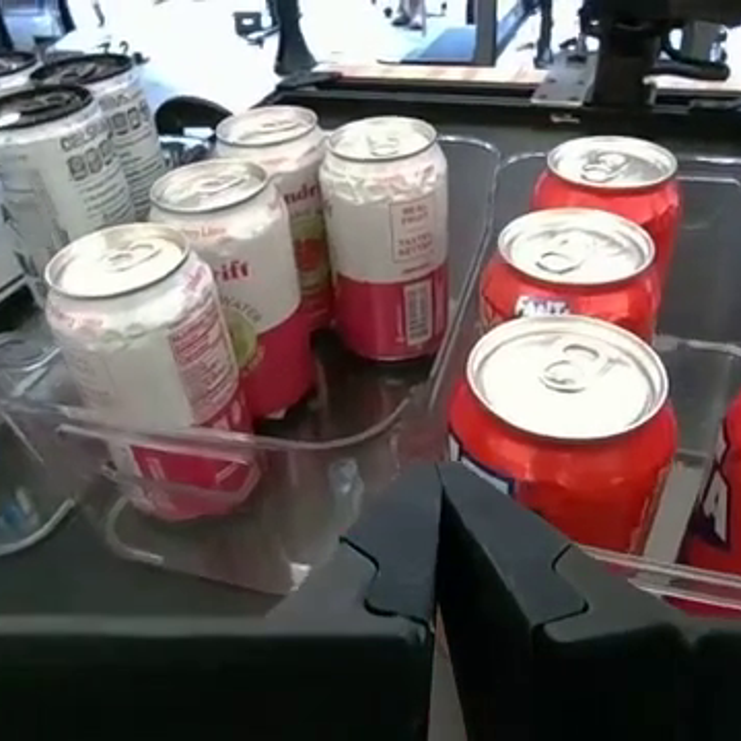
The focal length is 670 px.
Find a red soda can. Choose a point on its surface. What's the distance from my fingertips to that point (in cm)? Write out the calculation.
Where the fingertips would meet: at (433, 493), depth ~ 11.0 cm
Red soda can: at (608, 173), depth ~ 30.7 cm
Ahead = object depth - fingertip depth = 30.7 - 11.0 = 19.7 cm
Right of the fingertips ~ 10.0 cm
Down from the fingertips ~ -11.3 cm
Distance = sqrt(ahead**2 + right**2 + down**2) = sqrt(19.7**2 + 10.0**2 + (-11.3)**2) = 24.8 cm
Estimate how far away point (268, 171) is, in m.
0.35
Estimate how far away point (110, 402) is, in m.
0.28
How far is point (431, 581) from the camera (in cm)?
6.8
